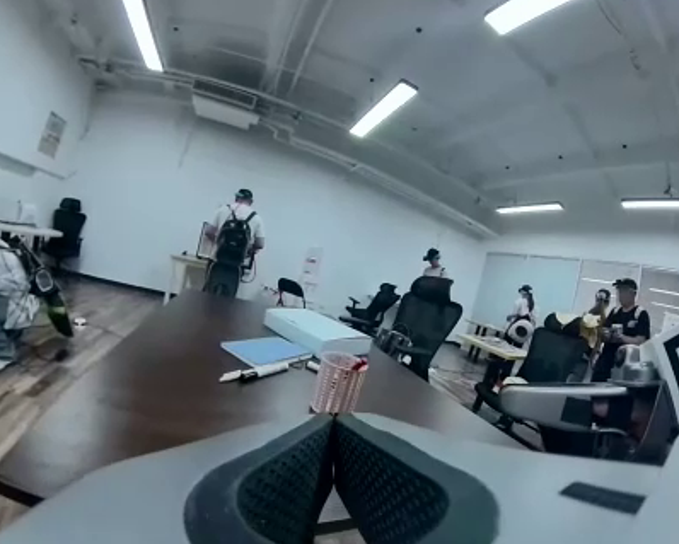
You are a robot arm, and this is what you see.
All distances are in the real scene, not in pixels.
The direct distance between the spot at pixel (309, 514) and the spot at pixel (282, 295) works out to 3.34 m.
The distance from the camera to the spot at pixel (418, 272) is 5.08 m.
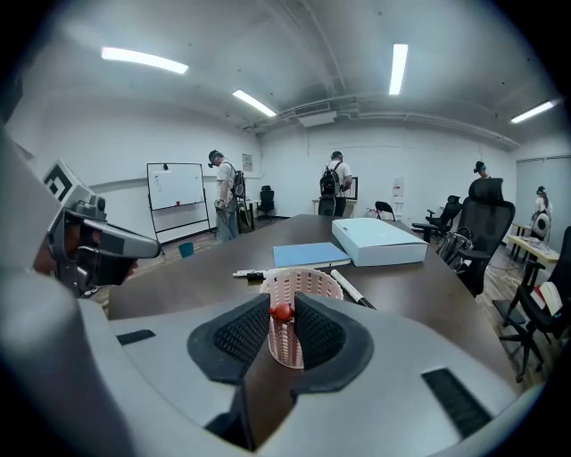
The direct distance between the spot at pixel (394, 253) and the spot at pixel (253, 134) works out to 5.24 m.
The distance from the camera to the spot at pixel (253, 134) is 4.12 m.
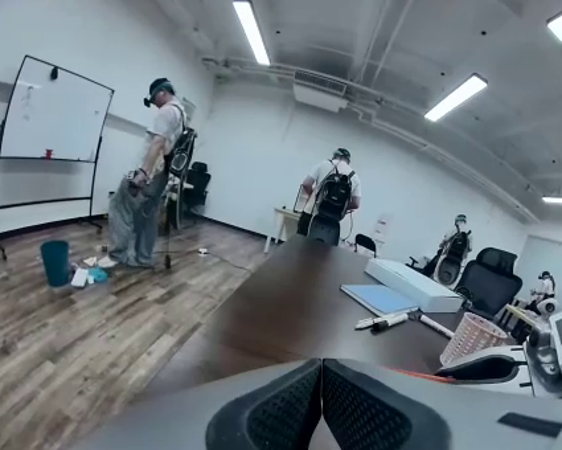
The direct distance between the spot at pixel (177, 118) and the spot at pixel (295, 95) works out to 2.97 m.
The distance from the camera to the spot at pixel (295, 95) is 3.71 m.
